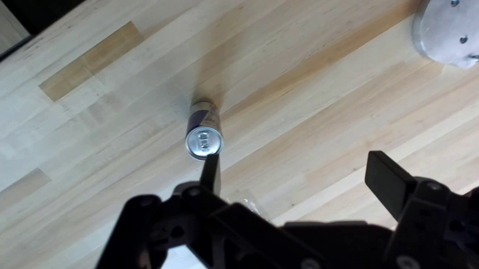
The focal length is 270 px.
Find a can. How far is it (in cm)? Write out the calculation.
Pixel: (205, 128)
Edge pixels: (186, 131), (220, 126)
Span in pixels = √((220 - 186)² + (131 - 126)²) = 34 px
True span ≈ 4.7 cm
Depth = focal length · true span / span in pixels = 270 · 4.7 / 34 = 37.3 cm
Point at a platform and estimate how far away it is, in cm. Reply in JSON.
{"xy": [449, 31], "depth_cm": 47.5}
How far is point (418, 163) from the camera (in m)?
0.599
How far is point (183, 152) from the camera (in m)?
0.519
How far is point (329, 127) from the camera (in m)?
0.538
